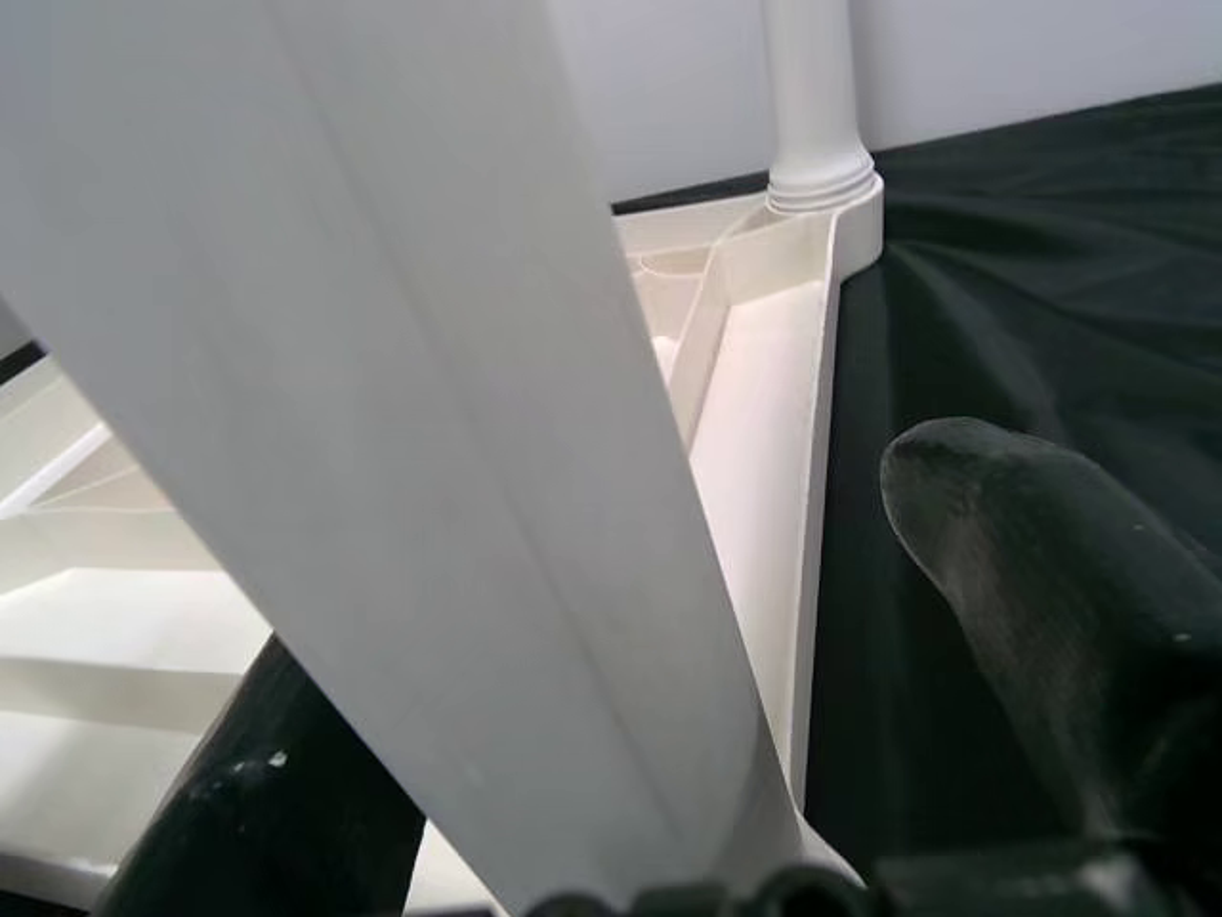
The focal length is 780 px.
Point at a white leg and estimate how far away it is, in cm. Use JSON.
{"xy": [308, 237], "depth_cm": 6.2}
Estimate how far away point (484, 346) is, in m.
0.068
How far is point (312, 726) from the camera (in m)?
0.066
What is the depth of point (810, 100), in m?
0.416
